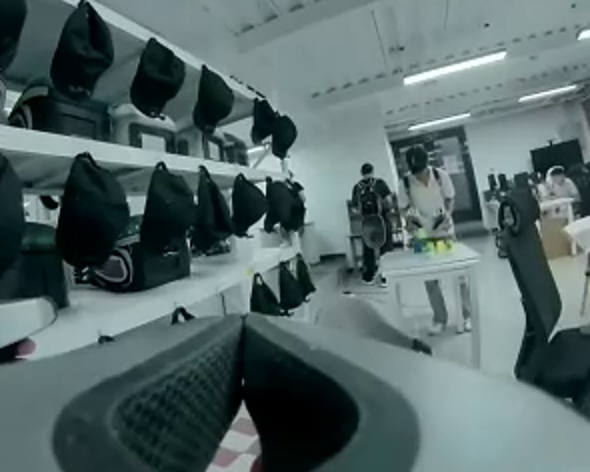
Question: Say the depth of the surface at column 433, row 295.
Answer: 2.62 m

Question: distance from camera to the surface at column 381, row 37?
Answer: 2.73 m

Question: Let me know the depth of the surface at column 237, row 117.
Answer: 1.64 m

Question: Can you tell if the surface at column 191, row 201 is more than 0.4 m away from the camera?
Answer: yes

Question: Which one is deeper in the image, the surface at column 511, row 213 or the surface at column 187, row 5?
Answer: the surface at column 187, row 5

